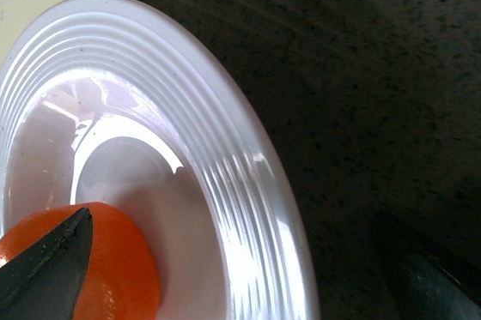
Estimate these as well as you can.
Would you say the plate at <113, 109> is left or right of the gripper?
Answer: Left.
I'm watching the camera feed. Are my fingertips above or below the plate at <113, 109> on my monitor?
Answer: Below.
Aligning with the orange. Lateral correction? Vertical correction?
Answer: 3.9 centimeters left, 4.0 centimeters down.
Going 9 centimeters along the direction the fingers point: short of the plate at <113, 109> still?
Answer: No.
